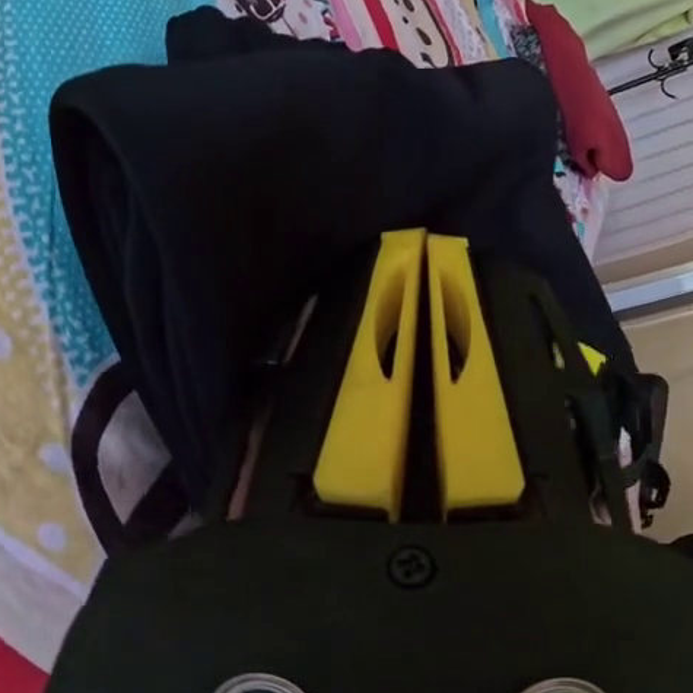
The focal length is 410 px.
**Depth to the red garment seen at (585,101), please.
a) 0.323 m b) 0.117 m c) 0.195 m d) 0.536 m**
d) 0.536 m

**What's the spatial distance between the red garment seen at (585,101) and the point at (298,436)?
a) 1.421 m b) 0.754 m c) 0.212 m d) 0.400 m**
b) 0.754 m

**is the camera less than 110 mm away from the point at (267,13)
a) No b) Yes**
a) No

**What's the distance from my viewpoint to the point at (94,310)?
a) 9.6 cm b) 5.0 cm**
a) 9.6 cm

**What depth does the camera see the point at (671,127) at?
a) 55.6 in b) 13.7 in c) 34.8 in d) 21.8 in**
a) 55.6 in

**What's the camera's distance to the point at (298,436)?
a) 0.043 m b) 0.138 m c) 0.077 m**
c) 0.077 m

